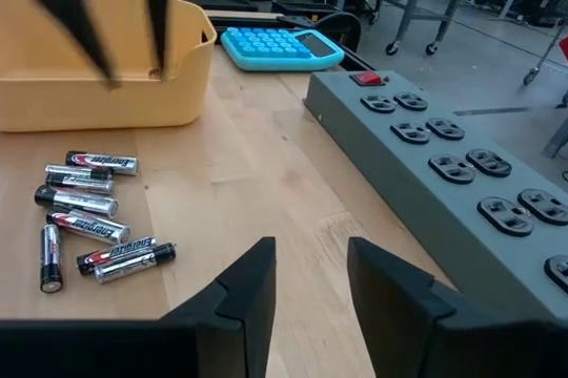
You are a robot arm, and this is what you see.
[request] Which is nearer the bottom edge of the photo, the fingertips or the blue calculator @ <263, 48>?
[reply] The fingertips.
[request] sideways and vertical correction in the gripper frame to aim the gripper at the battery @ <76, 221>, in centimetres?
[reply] 13.5 centimetres to the left and 3.4 centimetres down.
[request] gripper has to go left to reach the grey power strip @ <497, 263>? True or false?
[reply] False.
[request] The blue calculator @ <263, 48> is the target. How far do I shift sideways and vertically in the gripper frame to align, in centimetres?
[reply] 3.3 centimetres to the left and 7.3 centimetres up.
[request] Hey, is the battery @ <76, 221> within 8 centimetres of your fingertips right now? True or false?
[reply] False.
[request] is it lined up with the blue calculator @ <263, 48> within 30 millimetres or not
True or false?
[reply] False.
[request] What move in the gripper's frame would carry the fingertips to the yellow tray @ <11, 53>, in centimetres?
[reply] 27.1 centimetres to the left, 6.6 centimetres up and 25.5 centimetres forward.
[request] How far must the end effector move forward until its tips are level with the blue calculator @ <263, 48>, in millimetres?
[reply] 367 millimetres.
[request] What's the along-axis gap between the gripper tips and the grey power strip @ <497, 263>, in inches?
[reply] 2.6 inches.
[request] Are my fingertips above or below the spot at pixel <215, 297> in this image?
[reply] Above.
